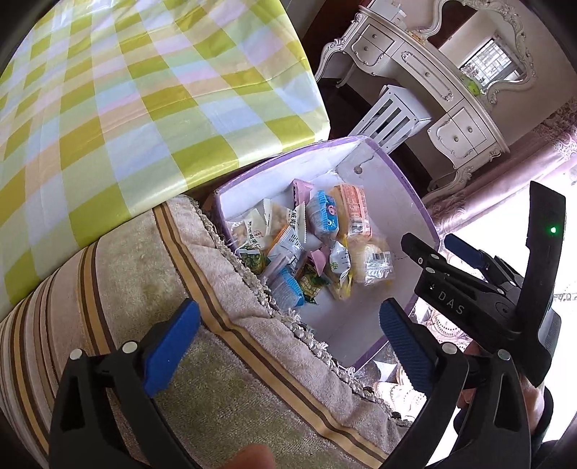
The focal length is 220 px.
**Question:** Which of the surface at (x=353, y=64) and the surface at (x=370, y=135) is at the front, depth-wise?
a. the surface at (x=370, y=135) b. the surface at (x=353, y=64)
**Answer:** a.

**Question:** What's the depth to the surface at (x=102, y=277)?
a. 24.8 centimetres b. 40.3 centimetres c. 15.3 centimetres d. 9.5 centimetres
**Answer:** d.

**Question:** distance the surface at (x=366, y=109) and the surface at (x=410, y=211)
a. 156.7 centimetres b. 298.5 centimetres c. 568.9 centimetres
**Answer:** a.

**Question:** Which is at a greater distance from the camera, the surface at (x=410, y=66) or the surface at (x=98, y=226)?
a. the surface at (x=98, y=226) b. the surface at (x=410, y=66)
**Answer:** b.

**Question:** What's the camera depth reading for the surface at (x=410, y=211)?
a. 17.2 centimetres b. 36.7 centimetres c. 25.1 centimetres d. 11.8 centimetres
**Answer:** b.

